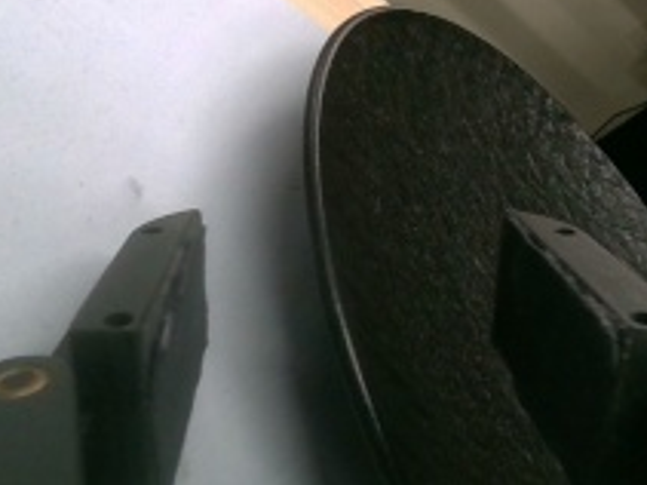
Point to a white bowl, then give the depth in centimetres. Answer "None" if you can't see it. None
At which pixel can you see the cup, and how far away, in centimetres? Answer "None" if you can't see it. None
What's the camera-distance offset of the plate at (467, 234) beyond pixel (525, 311)? Answer "None" if you can't see it. approximately 8.6 cm
Let me know whether pixel (213, 182) is farther from the camera than 20 cm. (yes/no) no
Could you figure out which of pixel (611, 1) and pixel (314, 4) is farther away? pixel (611, 1)
